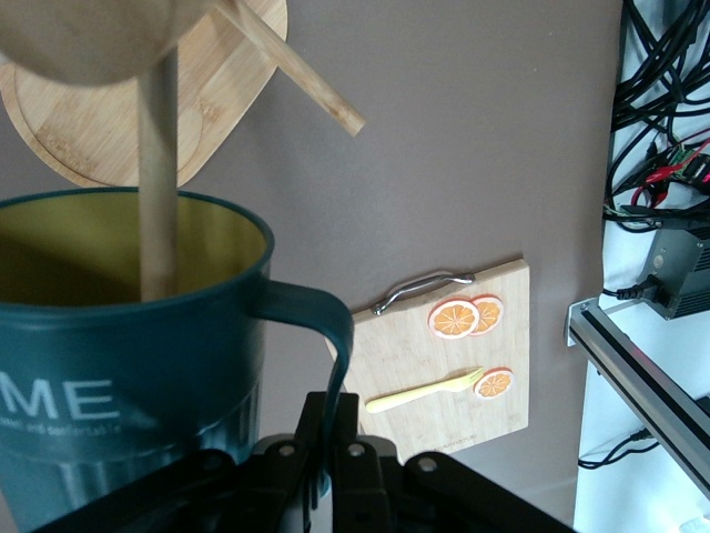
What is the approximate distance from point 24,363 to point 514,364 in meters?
0.56

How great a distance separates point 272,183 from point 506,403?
0.46m

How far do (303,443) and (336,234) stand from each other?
0.30 metres

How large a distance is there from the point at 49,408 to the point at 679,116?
1.733 feet

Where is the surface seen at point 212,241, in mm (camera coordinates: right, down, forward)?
(-49, -10, 145)

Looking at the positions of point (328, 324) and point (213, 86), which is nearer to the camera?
point (328, 324)

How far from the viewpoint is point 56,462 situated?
0.10 meters

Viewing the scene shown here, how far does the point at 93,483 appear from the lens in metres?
0.11

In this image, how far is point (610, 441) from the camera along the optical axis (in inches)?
31.51

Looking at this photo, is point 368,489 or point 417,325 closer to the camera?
point 368,489

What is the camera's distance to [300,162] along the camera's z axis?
1.199 feet

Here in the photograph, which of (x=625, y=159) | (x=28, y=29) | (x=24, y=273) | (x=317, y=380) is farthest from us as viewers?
(x=317, y=380)

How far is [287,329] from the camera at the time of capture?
0.47 metres

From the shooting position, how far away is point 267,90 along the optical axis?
328 mm

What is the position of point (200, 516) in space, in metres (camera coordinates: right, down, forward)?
(-0.039, 0.061, 0.106)

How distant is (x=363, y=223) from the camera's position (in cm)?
41.3

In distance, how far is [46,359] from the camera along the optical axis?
3.36 inches
